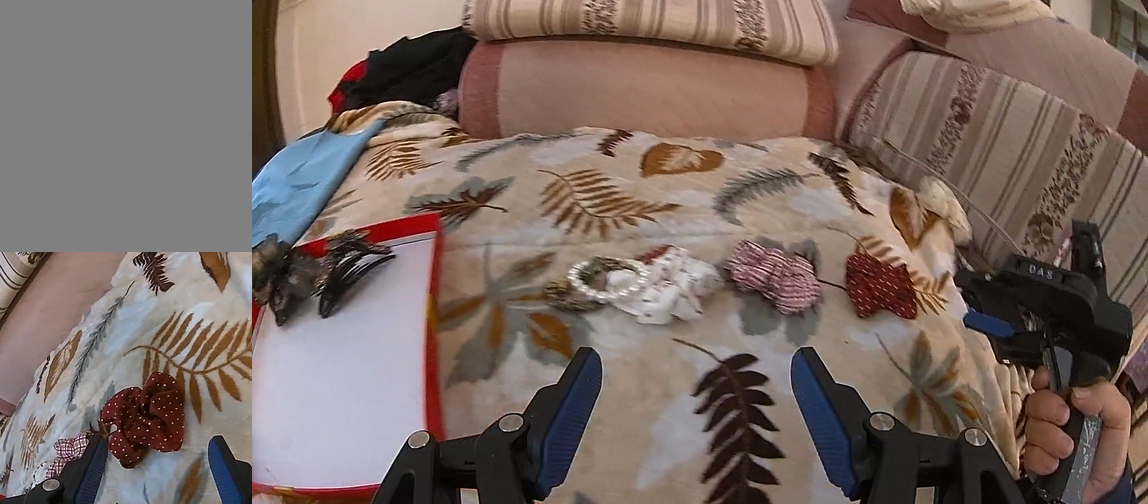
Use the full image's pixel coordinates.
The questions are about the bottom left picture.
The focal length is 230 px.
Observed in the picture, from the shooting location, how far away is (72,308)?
591mm

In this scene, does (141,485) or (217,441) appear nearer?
(217,441)

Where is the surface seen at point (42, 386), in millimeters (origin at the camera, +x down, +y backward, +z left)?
(20, -545, 205)

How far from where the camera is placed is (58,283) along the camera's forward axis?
1.831 feet

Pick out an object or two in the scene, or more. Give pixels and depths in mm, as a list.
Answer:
- red dotted scrunchie (146, 421): 189 mm
- checked scrunchie (69, 451): 271 mm

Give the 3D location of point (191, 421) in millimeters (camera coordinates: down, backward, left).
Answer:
(37, -188, -54)

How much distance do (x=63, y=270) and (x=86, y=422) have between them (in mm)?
416

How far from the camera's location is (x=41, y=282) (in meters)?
0.555

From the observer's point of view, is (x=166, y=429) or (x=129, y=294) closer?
(x=166, y=429)

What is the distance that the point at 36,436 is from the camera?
44.4cm

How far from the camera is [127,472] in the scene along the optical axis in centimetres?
22.0

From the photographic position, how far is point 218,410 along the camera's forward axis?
0.565ft

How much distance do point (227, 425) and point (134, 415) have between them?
0.079 metres

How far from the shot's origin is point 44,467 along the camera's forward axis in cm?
32.9

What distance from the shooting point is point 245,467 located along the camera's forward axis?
81 millimetres

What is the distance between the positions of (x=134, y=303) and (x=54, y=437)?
259 mm

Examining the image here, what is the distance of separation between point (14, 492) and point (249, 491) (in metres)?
0.498

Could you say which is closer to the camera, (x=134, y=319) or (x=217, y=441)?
(x=217, y=441)
